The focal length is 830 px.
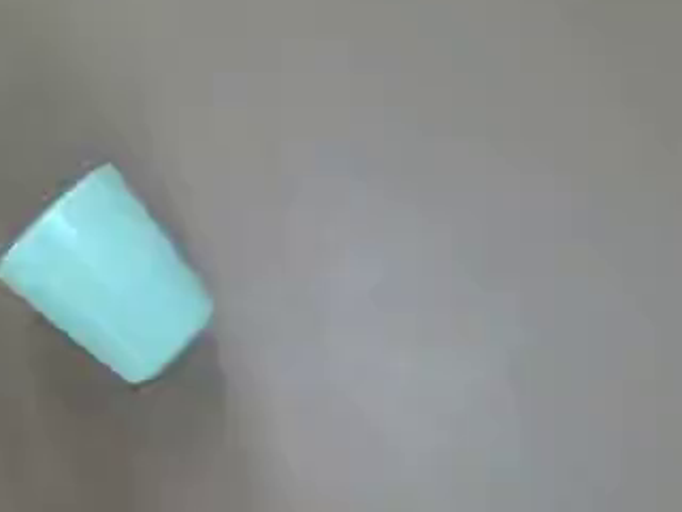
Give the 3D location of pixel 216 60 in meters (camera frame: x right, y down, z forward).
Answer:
(-0.064, -0.097, 0.423)

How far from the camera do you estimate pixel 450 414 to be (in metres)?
0.420

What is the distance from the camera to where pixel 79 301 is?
354 millimetres

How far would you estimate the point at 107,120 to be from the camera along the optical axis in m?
0.416

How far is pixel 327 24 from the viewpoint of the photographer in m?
0.430

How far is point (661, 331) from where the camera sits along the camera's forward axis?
43.3cm

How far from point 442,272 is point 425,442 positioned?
86mm

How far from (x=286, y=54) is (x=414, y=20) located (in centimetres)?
6.5

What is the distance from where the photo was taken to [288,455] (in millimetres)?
411

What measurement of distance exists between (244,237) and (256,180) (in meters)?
0.030

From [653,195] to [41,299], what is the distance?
301mm

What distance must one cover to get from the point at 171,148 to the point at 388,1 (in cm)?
13.0

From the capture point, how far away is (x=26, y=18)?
41.6 cm

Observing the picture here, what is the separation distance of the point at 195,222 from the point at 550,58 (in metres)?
0.194

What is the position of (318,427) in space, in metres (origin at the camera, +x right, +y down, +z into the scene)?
(-0.012, 0.087, 0.413)

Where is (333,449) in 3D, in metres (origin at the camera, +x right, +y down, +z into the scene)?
(-0.004, 0.098, 0.413)

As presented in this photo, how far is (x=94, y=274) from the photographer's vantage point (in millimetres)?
351

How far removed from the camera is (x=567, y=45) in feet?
1.445
